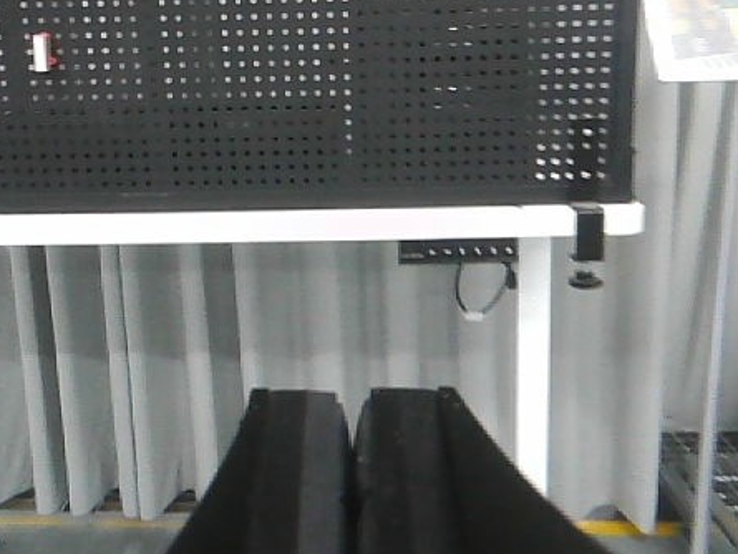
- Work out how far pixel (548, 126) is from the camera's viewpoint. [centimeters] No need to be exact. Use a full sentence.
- The camera is separated from pixel (548, 126) by 87 cm.
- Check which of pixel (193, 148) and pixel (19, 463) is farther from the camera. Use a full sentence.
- Of pixel (193, 148) and pixel (19, 463), the more remote from the camera is pixel (19, 463).
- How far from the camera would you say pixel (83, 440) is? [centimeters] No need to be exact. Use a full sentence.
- The estimated depth of pixel (83, 440) from the camera is 174 cm.
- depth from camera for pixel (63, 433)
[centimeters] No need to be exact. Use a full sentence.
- Pixel (63, 433) has a depth from the camera of 174 cm.
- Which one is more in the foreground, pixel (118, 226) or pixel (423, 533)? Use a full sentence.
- When pixel (118, 226) and pixel (423, 533) are compared by distance to the camera, the closer is pixel (423, 533).
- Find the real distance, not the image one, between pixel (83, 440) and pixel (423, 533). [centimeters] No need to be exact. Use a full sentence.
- From pixel (83, 440) to pixel (423, 533) it is 179 cm.
